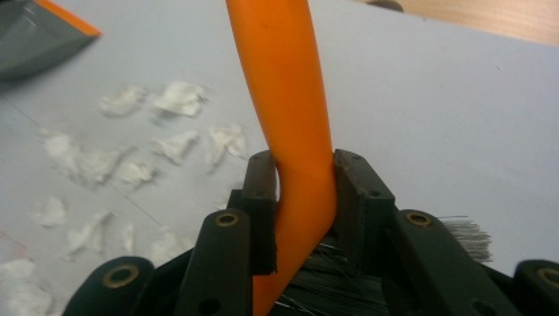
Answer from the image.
am i right that the brush located at 290,119 is further from camera than pixel 528,21
(yes/no)

no

How far back from the lens is pixel 148,187? [inches]

Around 10.1 in.

Which is the more faraway one, pixel 255,163 or pixel 124,171?

The farther one is pixel 124,171.

What's the camera depth reading for pixel 458,90? [inches]

The camera is 9.4 in from pixel 458,90.

Pixel 187,117 — depth? [inches]

Around 11.1 in.

Camera distance of pixel 145,132? [inches]

Approximately 11.3 in.

Could you work out the distance between pixel 124,171 and the brush located at 290,119? [inches]

It's about 9.0 in.

